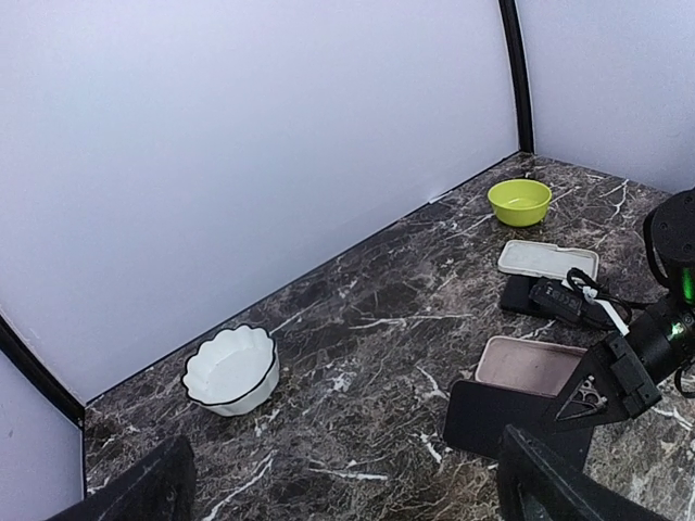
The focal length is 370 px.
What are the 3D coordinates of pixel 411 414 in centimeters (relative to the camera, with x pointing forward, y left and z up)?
(37.8, -7.9, -16.5)

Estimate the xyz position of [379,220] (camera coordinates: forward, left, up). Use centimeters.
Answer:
(73.7, -8.1, 8.2)

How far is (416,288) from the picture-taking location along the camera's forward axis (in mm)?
546

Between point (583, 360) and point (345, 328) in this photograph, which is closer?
point (583, 360)

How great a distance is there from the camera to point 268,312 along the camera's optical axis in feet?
1.963

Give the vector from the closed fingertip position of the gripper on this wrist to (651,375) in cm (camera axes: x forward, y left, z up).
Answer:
(11.1, -23.4, -3.1)

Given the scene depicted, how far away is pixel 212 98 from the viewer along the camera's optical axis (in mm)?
503

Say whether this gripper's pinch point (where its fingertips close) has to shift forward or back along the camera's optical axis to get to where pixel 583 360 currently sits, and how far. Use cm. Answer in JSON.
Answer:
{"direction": "forward", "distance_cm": 15.2}

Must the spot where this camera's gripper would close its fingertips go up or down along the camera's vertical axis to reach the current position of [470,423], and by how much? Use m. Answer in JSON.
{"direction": "down", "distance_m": 0.108}

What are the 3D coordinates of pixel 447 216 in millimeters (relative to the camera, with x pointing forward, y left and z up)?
(682, -207, 86)

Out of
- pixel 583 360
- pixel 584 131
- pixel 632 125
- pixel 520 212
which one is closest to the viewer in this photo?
pixel 583 360

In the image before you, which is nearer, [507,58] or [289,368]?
[289,368]

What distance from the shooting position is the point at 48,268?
45.6cm

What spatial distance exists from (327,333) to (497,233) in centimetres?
33.0

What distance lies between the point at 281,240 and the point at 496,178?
0.480 metres

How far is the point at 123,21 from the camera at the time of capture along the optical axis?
15.37 inches

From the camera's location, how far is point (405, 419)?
37.4 cm

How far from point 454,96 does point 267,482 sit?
77.5 centimetres

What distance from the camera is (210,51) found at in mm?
473

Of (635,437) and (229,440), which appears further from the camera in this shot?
(229,440)

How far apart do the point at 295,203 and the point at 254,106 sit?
0.181 metres

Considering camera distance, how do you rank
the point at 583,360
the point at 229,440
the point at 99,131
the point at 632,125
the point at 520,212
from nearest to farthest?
the point at 583,360 → the point at 229,440 → the point at 99,131 → the point at 520,212 → the point at 632,125

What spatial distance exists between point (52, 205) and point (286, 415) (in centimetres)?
44.7

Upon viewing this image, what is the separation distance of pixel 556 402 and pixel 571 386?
0.064ft

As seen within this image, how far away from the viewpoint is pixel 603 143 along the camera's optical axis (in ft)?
2.264

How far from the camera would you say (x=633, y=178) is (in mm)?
656

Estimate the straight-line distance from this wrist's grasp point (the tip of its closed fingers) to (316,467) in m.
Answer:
0.308
